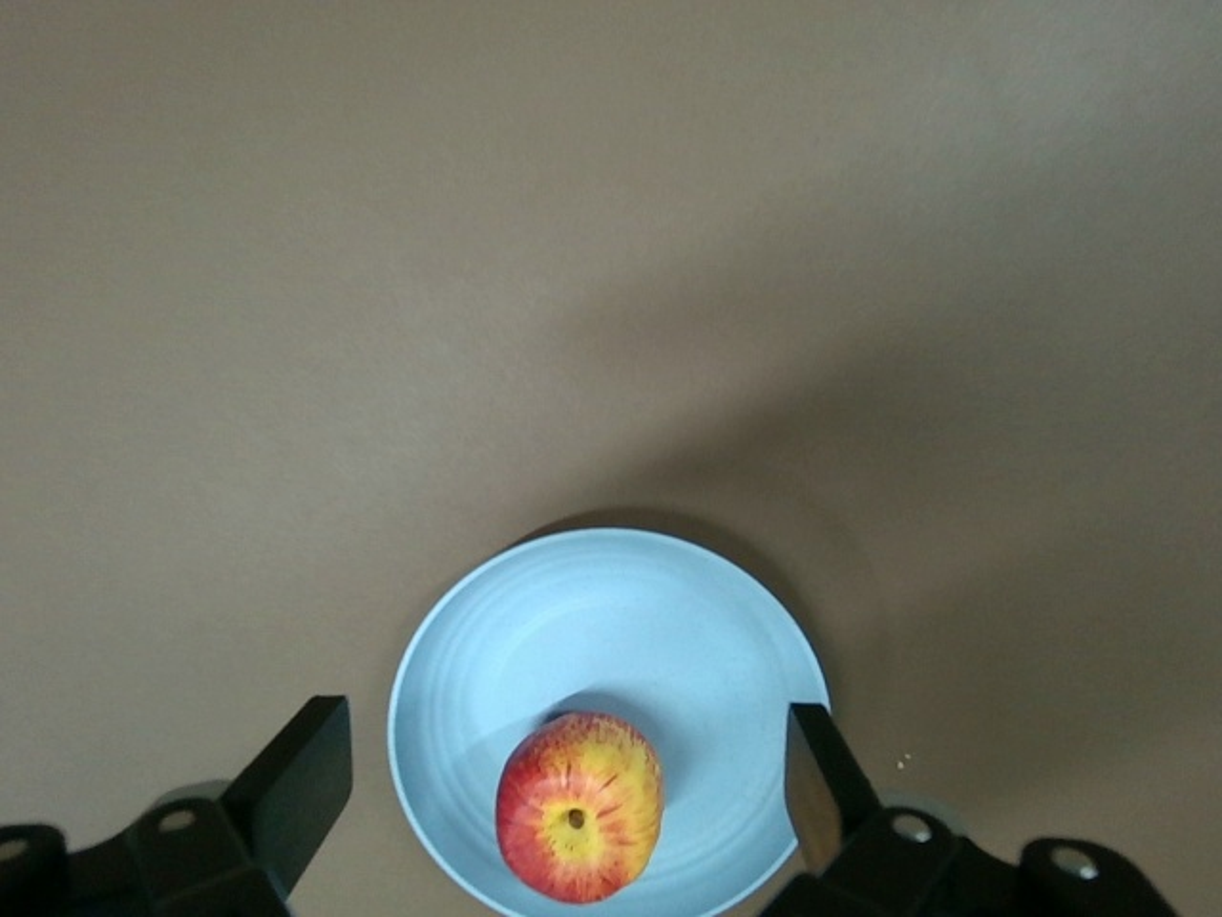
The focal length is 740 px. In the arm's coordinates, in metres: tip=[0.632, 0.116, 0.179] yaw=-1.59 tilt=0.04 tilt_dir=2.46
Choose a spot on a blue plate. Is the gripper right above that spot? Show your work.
Blue plate: pixel (634, 625)
Going straight down, the gripper lands at: (602, 561)
Gap right in the image ≈ 0.014 m
Gap up in the image ≈ -0.033 m
Image right, in the arm's axes = (cos(yaw), sin(yaw)) = (cos(-1.59), sin(-1.59)) = (-0.019, -1.000)
Image up, in the arm's axes = (-sin(yaw), cos(yaw)) = (1.000, -0.019)
Move = gap right * image right + gap up * image up = 0.014 * (-0.019, -1.000) + (-0.033) * (1.000, -0.019) = (-0.033, -0.013) m
Target = tip + move = (0.632, 0.116) + (-0.033, -0.013) = (0.599, 0.103) m
Distance to move = sqrt((-0.033)^2 + (-0.013)^2) = 0.035 m
Lined up (within 0.02 m)? 0.035 >= 0.02, so no
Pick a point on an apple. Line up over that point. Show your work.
Apple: pixel (579, 793)
Going straight down, the gripper lands at: (602, 561)
Gap right in the image ≈ -0.010 m
Gap up in the image ≈ -0.085 m
Image right, in the arm's axes = (cos(yaw), sin(yaw)) = (cos(-1.59), sin(-1.59)) = (-0.019, -1.000)
Image up, in the arm's axes = (-sin(yaw), cos(yaw)) = (1.000, -0.019)
Move = gap right * image right + gap up * image up = -0.010 * (-0.019, -1.000) + (-0.085) * (1.000, -0.019) = (-0.085, 0.012) m
Target = tip + move = (0.632, 0.116) + (-0.085, 0.012) = (0.547, 0.128) m
Distance to move = sqrt((-0.085)^2 + 0.012^2) = 0.086 m
Lined up before the move (within 0.02 m)? 0.086 >= 0.02, so no
